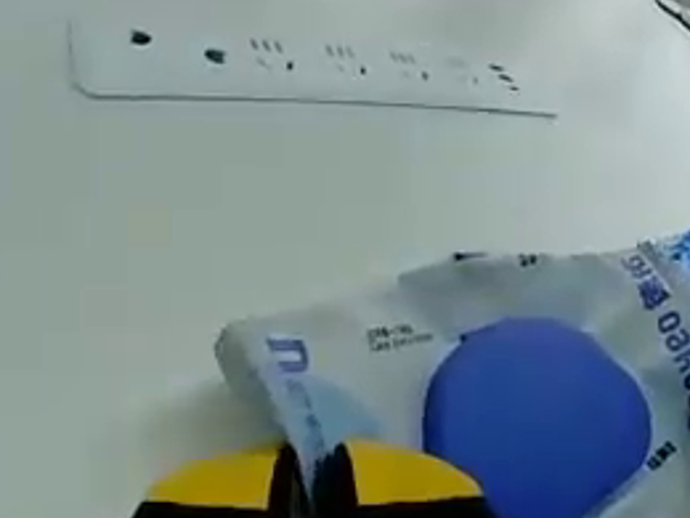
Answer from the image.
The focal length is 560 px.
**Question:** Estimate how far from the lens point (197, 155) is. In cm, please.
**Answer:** 18.8 cm

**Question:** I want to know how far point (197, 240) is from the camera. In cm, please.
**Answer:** 16.7 cm

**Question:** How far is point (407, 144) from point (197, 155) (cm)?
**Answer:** 9.9 cm

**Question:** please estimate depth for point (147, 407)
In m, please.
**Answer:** 0.131 m

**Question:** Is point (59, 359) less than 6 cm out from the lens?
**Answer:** No

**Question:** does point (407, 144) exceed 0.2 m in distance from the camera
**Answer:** Yes

